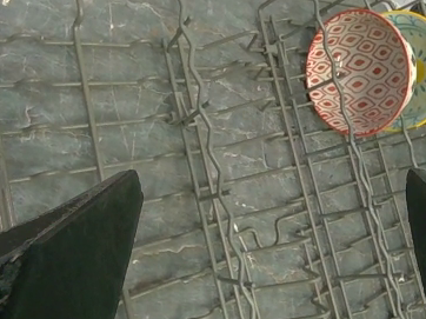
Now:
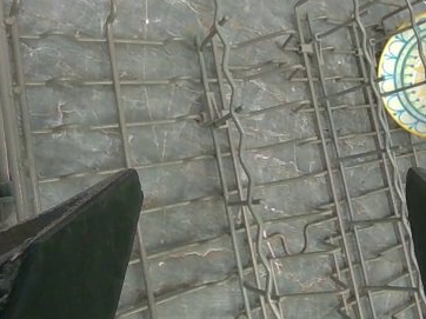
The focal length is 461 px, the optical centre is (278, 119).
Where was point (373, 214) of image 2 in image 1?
[342, 207]
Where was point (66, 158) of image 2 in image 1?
[35, 161]
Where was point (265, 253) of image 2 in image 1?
[238, 247]
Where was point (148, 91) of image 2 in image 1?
[115, 94]
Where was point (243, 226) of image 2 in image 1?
[214, 221]
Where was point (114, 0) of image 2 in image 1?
[81, 3]
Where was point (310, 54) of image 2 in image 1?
[274, 55]
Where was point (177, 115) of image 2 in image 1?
[145, 116]
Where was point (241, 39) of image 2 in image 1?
[206, 41]
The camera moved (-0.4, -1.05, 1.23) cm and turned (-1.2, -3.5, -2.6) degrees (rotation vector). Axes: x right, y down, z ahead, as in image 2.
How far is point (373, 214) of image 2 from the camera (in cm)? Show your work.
Match in image 1: (342, 207)
Lens distortion: small
Corrected for the turn = (342, 207) rotated by (1.2, 3.5, 2.6) degrees = (367, 201)
Disparity in y = 201 − 214 = -13 px
Pixels from centre = 201 − 119 = 82 px
Depth = (focal length × move down − pixels from centre × move ahead) ÷ disparity = (461 × (-1.05) − 82 × 1.23) ÷ (-13) = (-484.05 − 100.86) ÷ (-13) = -584.91 ÷ (-13) = 45.0 cm
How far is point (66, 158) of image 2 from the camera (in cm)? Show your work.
Match in image 1: (35, 161)
Lens distortion: small
Corrected for the turn = (35, 161) rotated by (1.2, 3.5, 2.6) degrees = (69, 140)
Disparity in y = 140 − 158 = -18 px
Pixels from centre = 140 − 119 = 21 px
Depth = (focal length × move down − pixels from centre × move ahead) ÷ disparity = (461 × (-1.05) − 21 × 1.23) ÷ (-18) = (-484.05 − 25.83) ÷ (-18) = -509.88 ÷ (-18) = 28.3 cm
